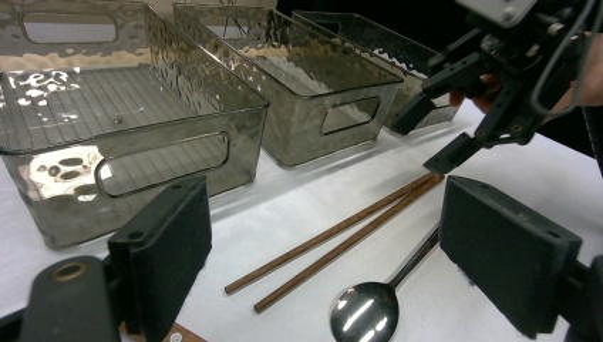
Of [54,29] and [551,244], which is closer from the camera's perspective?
[551,244]

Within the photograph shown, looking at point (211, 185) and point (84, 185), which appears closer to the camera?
point (84, 185)

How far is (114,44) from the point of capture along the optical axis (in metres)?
0.367

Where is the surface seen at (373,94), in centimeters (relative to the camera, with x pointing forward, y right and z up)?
(30.9, 7.2, 7.7)

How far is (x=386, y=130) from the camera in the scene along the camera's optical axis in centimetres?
40.5

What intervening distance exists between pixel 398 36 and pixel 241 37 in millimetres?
265

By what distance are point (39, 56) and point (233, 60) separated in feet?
0.718

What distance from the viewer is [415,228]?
27.0 cm

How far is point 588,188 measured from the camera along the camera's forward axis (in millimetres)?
398

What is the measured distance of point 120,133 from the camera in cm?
16.6

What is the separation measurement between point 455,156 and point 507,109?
0.047 m

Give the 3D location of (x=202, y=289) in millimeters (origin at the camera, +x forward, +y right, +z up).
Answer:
(187, -60, -72)

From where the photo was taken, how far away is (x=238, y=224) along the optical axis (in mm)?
232

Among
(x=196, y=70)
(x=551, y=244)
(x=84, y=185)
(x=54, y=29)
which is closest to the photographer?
(x=551, y=244)

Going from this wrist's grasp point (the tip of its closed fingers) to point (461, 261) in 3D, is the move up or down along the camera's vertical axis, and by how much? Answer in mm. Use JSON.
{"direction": "down", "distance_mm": 19}

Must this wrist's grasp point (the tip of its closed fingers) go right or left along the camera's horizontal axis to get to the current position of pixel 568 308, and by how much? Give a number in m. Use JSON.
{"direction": "right", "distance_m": 0.045}

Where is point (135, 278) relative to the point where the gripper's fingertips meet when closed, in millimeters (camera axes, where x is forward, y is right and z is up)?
(-57, -40, -12)

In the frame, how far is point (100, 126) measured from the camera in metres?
0.284

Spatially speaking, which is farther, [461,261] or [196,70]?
[196,70]

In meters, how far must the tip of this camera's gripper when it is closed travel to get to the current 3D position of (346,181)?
0.192

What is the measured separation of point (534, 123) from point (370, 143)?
6.96 inches

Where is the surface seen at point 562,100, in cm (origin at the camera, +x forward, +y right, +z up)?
(22.0, 18.8, 5.1)

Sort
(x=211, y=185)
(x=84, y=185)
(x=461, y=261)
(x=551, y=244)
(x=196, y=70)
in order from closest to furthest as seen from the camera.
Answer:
1. (x=551, y=244)
2. (x=461, y=261)
3. (x=84, y=185)
4. (x=211, y=185)
5. (x=196, y=70)

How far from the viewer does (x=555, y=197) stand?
1.197 ft

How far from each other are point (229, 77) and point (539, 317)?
9.75 inches

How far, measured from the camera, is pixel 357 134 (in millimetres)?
341

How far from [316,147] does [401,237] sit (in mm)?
114
